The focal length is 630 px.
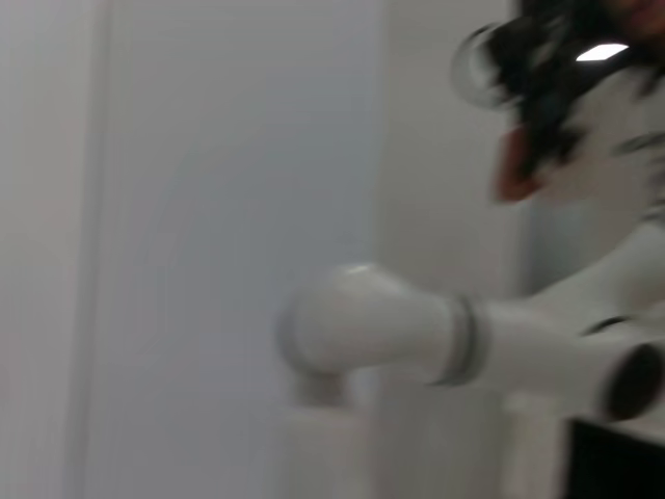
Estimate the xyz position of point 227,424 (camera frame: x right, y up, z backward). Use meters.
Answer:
(-0.131, -0.229, -0.843)

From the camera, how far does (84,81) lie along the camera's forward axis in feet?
2.89

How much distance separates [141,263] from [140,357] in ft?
0.41

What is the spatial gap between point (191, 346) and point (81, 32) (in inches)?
18.21

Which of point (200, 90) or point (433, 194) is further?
point (433, 194)

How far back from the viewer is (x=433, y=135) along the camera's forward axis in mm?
1323

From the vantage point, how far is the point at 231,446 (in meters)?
0.84

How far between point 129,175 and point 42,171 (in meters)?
0.12

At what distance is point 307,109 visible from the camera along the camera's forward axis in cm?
89.7

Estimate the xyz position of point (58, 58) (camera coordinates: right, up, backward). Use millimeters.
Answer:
(-346, 252, -830)

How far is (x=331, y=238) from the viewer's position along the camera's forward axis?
885mm

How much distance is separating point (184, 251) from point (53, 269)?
16.5 cm

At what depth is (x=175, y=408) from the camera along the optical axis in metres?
0.84

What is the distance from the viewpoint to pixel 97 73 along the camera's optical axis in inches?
34.84

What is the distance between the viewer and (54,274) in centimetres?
82.0

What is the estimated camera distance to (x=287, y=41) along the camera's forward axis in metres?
0.90

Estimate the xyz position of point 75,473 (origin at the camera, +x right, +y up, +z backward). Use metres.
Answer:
(-0.319, -0.283, -0.816)

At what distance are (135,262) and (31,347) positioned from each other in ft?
0.55

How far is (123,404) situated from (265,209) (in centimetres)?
32.0

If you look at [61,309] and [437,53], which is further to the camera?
[437,53]
